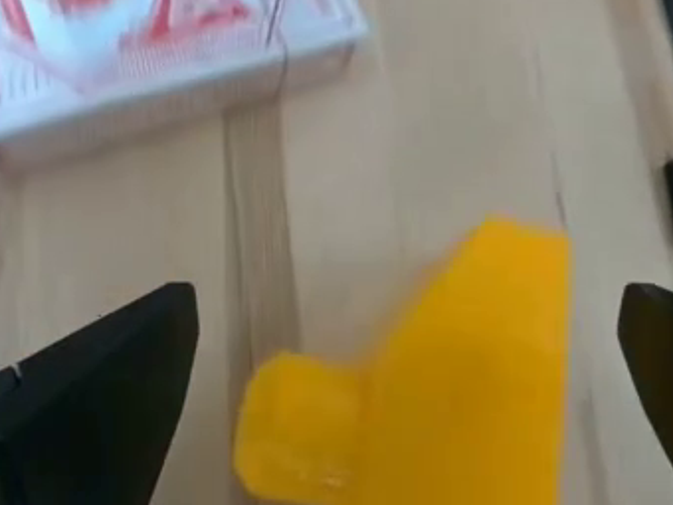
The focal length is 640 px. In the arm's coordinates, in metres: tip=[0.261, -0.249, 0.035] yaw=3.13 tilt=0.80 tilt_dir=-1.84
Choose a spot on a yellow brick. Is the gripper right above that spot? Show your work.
Yellow brick: pixel (432, 397)
Where the gripper would land: (397, 331)
Error right in the picture ≈ 0.006 m
Error up in the picture ≈ -0.012 m
Picture right, in the arm's axes = (cos(yaw), sin(yaw)) = (cos(3.13), sin(3.13)) = (-1.000, 0.012)
Picture up, in the arm's axes = (-sin(yaw), cos(yaw)) = (-0.012, -1.000)
Move = error right × picture right + error up × picture up = 0.006 × (-1.000, 0.012) + (-0.012) × (-0.012, -1.000) = (-0.006, 0.012) m
Target = tip + move = (0.261, -0.249) + (-0.006, 0.012) = (0.255, -0.237) m
Length of the move = √((-0.006)² + 0.012²) = 0.013 m
Lined up (within 0.02 m)? 0.013 < 0.02, so yes
